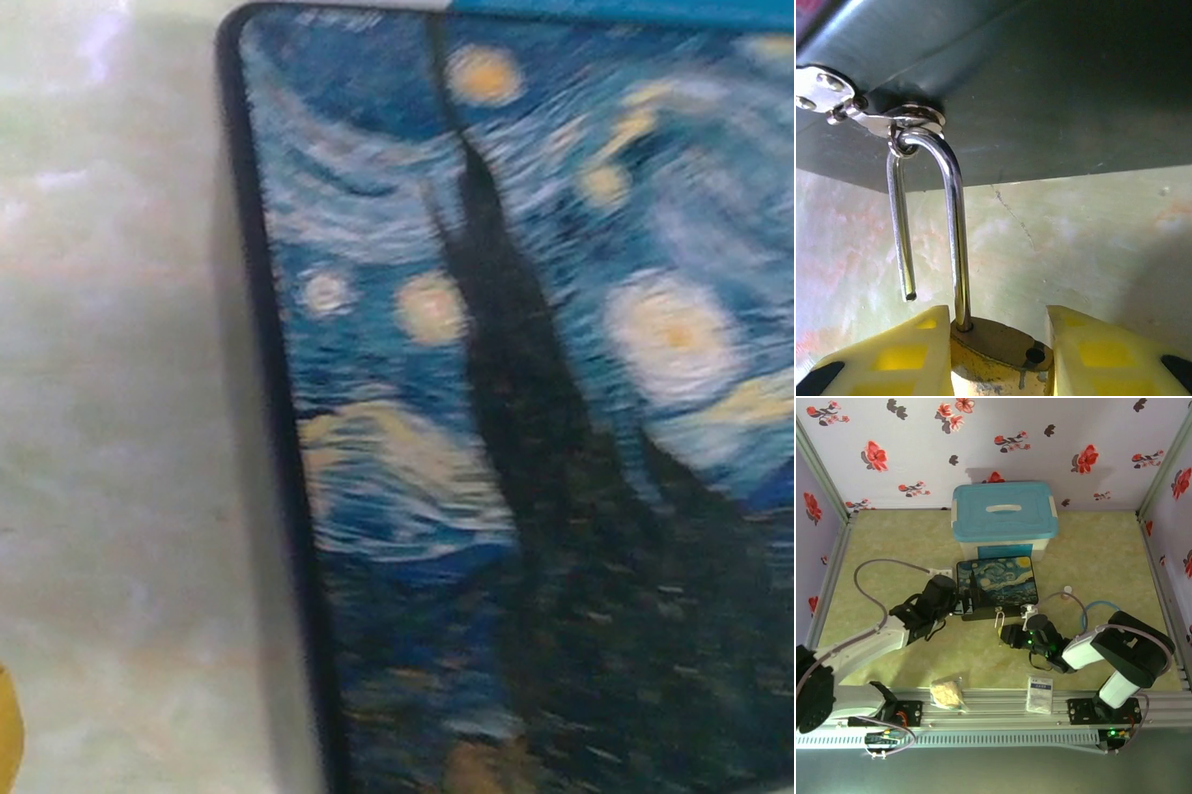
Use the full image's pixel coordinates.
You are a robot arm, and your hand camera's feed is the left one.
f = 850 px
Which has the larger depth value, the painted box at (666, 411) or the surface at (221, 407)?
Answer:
surface at (221, 407)
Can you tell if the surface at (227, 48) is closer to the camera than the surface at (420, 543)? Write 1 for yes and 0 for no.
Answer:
0
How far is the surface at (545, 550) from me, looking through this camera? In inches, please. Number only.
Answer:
6.1
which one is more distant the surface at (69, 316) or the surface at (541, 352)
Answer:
surface at (69, 316)
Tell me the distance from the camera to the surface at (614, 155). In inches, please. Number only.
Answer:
7.6
